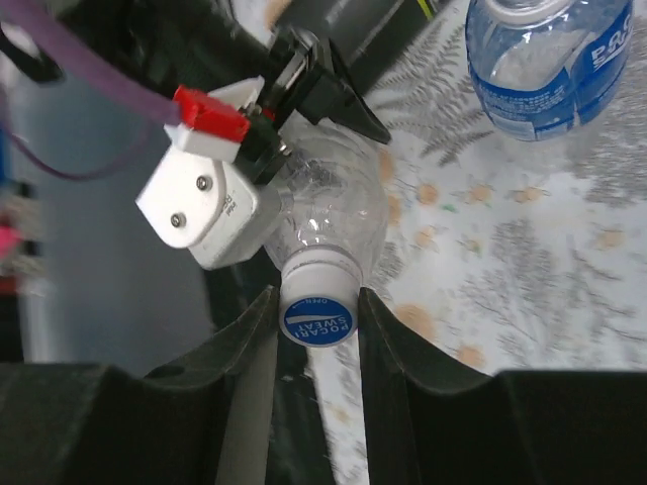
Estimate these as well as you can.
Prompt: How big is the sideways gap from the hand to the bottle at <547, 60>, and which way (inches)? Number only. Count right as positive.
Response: 3.4

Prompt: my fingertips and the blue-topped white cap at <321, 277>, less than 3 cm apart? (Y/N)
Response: Y

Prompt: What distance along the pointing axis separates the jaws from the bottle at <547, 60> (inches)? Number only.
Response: 2.7

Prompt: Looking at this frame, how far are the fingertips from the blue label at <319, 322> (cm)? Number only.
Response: 1.6

